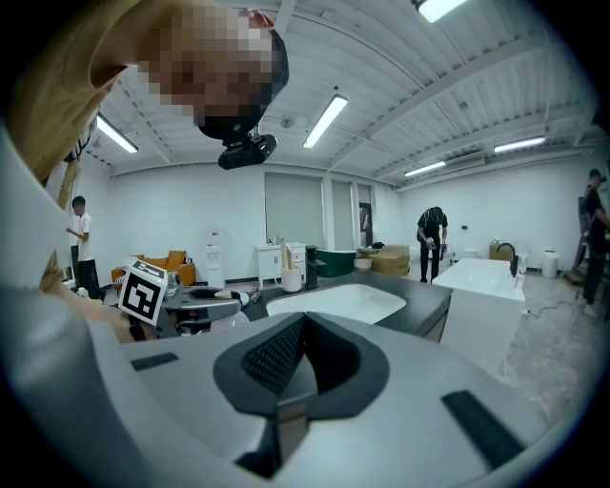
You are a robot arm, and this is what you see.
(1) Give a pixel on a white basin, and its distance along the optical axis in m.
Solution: (334, 303), 0.49 m
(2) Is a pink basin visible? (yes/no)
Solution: no
